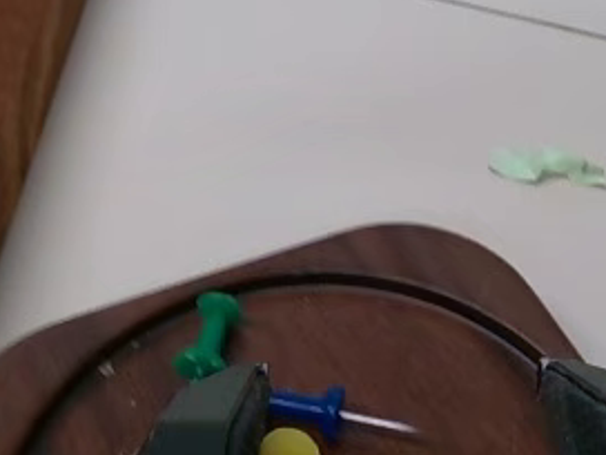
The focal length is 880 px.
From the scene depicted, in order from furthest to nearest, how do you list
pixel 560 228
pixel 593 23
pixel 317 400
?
pixel 593 23
pixel 560 228
pixel 317 400

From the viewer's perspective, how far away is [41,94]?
17.8 cm

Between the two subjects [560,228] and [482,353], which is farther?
[560,228]

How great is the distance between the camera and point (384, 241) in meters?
0.150

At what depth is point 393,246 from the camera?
0.488ft

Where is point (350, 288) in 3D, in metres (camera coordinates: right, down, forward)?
(0.008, 0.010, 0.143)

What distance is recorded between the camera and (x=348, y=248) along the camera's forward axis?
149 mm

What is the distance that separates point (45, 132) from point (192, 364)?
7.1cm

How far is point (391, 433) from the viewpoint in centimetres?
12.5

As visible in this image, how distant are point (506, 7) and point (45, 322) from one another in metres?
0.135

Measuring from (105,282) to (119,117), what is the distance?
1.74 inches

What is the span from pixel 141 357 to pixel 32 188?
0.052m

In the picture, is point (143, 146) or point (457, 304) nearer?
point (457, 304)

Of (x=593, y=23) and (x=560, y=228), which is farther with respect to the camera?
(x=593, y=23)

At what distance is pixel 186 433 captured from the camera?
0.076m

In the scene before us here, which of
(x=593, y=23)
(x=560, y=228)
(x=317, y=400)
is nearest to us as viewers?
(x=317, y=400)

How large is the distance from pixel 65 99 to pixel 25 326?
59 mm

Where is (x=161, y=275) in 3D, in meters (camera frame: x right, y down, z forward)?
(-0.025, 0.009, 0.156)

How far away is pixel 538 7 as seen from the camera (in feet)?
0.713

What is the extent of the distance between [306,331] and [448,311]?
0.076 ft

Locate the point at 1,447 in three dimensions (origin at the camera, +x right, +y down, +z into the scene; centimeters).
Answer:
(-4.1, 3.0, 11.8)

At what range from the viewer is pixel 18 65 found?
17.1cm

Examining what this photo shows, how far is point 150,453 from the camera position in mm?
74
